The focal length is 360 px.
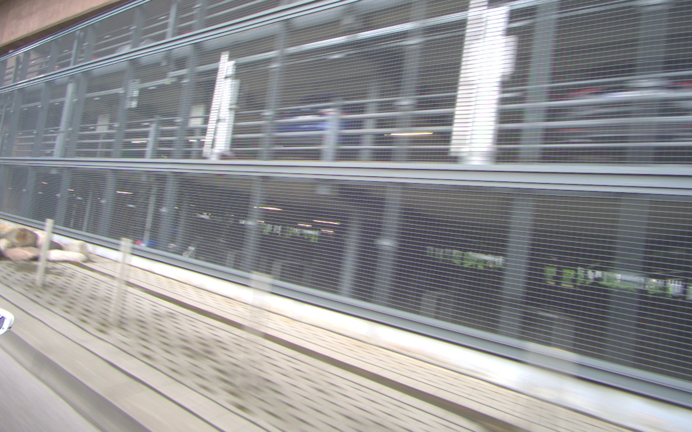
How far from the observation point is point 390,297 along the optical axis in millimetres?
10662

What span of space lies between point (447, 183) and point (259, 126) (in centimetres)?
346

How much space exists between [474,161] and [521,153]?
19.3 inches

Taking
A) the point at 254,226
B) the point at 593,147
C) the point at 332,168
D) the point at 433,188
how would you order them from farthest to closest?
1. the point at 254,226
2. the point at 332,168
3. the point at 433,188
4. the point at 593,147

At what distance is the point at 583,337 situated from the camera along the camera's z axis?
8.79 m

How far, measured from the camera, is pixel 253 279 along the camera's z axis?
10140mm

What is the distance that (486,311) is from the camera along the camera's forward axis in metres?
10.5

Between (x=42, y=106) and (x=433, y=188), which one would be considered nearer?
(x=433, y=188)

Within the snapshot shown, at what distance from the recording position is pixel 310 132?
573 centimetres

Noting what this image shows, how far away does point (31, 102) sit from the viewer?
1162 centimetres

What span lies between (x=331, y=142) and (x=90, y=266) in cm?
548

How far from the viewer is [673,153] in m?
3.27

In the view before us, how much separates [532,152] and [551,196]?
1.72 ft

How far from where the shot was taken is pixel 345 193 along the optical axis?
5757 mm

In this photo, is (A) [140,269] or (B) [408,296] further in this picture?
(B) [408,296]

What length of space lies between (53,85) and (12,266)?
7.63m

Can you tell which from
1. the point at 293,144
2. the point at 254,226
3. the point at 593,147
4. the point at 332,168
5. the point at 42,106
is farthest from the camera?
the point at 42,106

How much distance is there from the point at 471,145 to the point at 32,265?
7435 mm

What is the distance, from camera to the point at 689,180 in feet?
10.4

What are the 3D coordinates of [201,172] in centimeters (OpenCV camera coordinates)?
(-275, -96, 669)

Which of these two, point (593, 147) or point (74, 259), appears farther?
point (74, 259)

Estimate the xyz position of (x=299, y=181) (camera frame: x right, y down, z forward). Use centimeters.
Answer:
(-76, -68, 566)

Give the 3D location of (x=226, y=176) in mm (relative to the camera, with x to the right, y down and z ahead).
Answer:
(-2271, -884, 6684)
